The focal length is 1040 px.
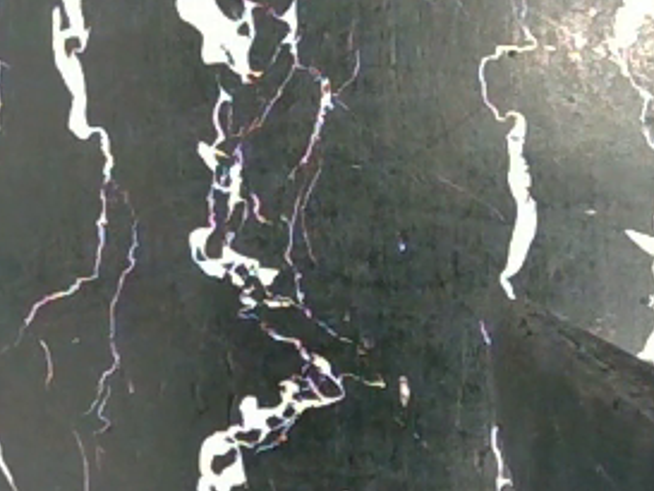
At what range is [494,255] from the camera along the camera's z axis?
0.319 metres

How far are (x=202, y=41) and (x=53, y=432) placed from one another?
0.473 ft

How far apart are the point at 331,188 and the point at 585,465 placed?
0.213 metres

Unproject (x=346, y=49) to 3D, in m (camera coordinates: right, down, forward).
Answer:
(0.005, -0.061, 0.322)

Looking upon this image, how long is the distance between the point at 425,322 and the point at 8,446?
154 mm

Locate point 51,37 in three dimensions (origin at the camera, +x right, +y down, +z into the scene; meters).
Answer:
(-0.094, -0.071, 0.341)

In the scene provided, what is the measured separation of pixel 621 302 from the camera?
1.025 ft

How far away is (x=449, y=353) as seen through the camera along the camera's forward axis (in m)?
0.324

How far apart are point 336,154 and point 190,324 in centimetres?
7.4

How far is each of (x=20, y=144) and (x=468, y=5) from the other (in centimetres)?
15.6

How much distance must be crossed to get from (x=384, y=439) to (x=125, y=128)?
13.0cm

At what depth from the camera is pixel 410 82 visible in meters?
0.318

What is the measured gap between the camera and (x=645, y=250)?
0.310 m

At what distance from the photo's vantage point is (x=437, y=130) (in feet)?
1.044

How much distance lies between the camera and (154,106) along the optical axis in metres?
0.336

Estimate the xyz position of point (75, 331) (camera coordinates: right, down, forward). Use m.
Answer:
(-0.087, 0.029, 0.350)

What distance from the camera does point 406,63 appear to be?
1.045ft

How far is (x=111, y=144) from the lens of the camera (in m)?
0.341
